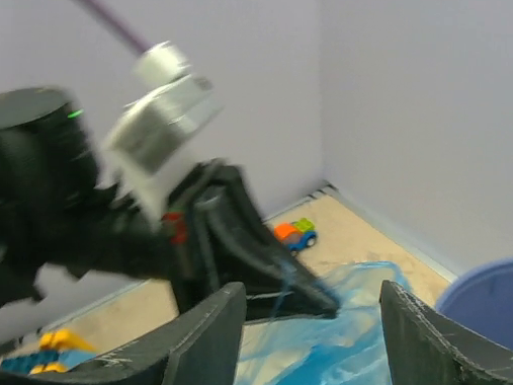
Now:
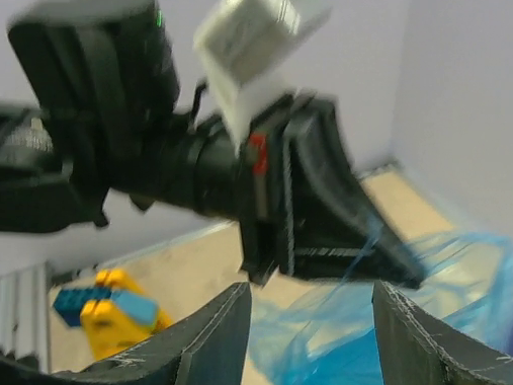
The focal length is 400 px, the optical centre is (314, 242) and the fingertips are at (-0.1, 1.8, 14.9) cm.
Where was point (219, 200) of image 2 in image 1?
[148, 265]
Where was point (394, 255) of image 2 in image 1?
[310, 292]
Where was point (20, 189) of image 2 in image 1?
out of view
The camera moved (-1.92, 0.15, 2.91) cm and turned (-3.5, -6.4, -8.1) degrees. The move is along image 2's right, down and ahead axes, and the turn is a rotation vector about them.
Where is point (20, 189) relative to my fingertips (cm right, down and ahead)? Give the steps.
Same point in image 1: out of view, so can't triangulate
Estimated depth ≈ 22.3 cm
Right of the camera ≈ -16.7 cm
Down from the camera ≈ -3.0 cm
From the fingertips = (right, down, depth) - fingertips = (-16.7, -3.0, 22.3) - (-0.1, 1.8, 14.9) = (-16.6, -4.8, 7.4) cm
Is that point where the fingertips would close? no
